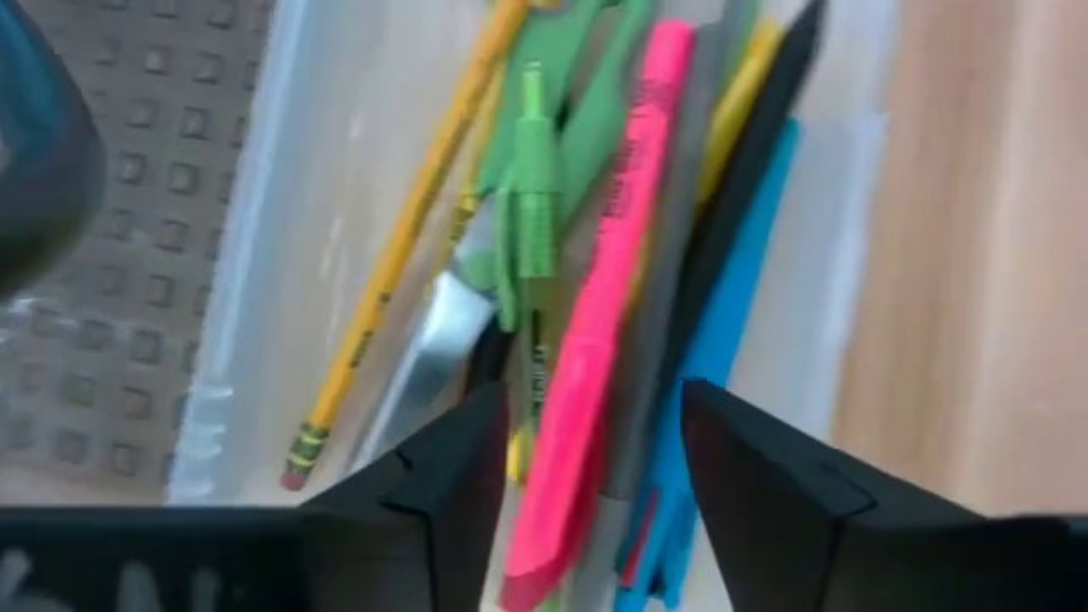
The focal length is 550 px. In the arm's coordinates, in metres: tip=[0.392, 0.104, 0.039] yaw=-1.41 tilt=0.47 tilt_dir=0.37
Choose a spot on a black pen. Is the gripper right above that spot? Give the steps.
Black pen: pixel (757, 170)
Where the gripper would land: (599, 404)
Gap right in the image: about 0.037 m
Gap up in the image: about 0.054 m
Image right, in the arm's axes = (cos(yaw), sin(yaw)) = (cos(-1.41), sin(-1.41)) = (0.160, -0.987)
Image up, in the arm's axes = (-sin(yaw), cos(yaw)) = (0.987, 0.160)
Move = gap right * image right + gap up * image up = 0.037 * (0.160, -0.987) + 0.054 * (0.987, 0.160) = (0.059, -0.028) m
Goal = tip + move = (0.392, 0.104) + (0.059, -0.028) = (0.451, 0.076) m
Distance to move = sqrt(0.059^2 + (-0.028)^2) = 0.065 m
Lined up (within 0.02 m)? 0.065 >= 0.02, so no
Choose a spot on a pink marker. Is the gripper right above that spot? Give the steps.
Pink marker: pixel (612, 323)
Where the gripper would land: (599, 404)
Gap right in the image: about 0.003 m
Gap up in the image: about 0.018 m
Image right, in the arm's axes = (cos(yaw), sin(yaw)) = (cos(-1.41), sin(-1.41)) = (0.160, -0.987)
Image up, in the arm's axes = (-sin(yaw), cos(yaw)) = (0.987, 0.160)
Move = gap right * image right + gap up * image up = 0.003 * (0.160, -0.987) + 0.018 * (0.987, 0.160) = (0.018, 0.000) m
Goal = tip + move = (0.392, 0.104) + (0.018, 0.000) = (0.410, 0.104) m
Distance to move = sqrt(0.018^2 + 0.000^2) = 0.018 m
Lined up (within 0.02 m)? 0.018 < 0.02, so yes
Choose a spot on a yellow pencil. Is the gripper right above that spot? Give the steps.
Yellow pencil: pixel (400, 255)
Where the gripper would land: (599, 404)
Gap right in the image: about -0.055 m
Gap up in the image: about 0.039 m
Image right, in the arm's axes = (cos(yaw), sin(yaw)) = (cos(-1.41), sin(-1.41)) = (0.160, -0.987)
Image up, in the arm's axes = (-sin(yaw), cos(yaw)) = (0.987, 0.160)
Move = gap right * image right + gap up * image up = -0.055 * (0.160, -0.987) + 0.039 * (0.987, 0.160) = (0.030, 0.061) m
Goal = tip + move = (0.392, 0.104) + (0.030, 0.061) = (0.422, 0.165) m
Distance to move = sqrt(0.030^2 + 0.061^2) = 0.068 m
Lined up (within 0.02 m)? 0.068 >= 0.02, so no
